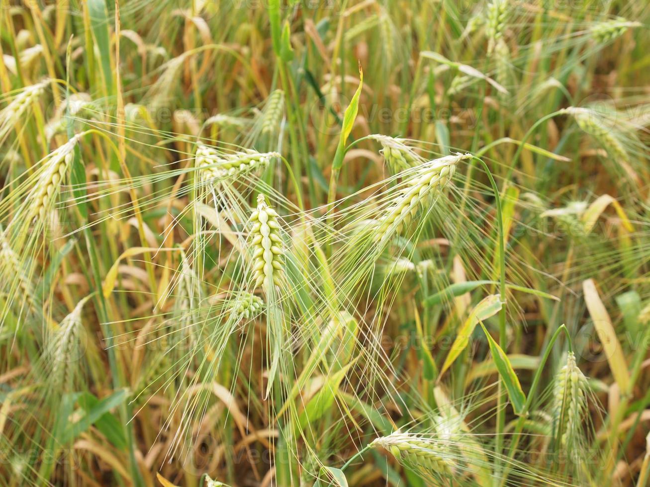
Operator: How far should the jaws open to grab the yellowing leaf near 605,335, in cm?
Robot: 1.3cm
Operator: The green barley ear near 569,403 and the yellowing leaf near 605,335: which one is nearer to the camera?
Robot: the green barley ear
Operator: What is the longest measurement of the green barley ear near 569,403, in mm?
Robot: 61mm
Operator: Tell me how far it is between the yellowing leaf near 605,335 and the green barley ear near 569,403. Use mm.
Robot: 105mm
